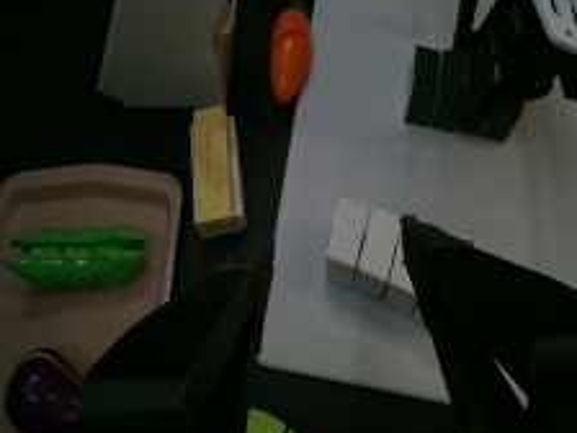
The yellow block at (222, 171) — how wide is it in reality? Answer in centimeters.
3.4 cm.
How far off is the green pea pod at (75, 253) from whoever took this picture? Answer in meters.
0.277 m.
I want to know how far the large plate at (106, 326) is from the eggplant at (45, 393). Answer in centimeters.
5.2 cm.
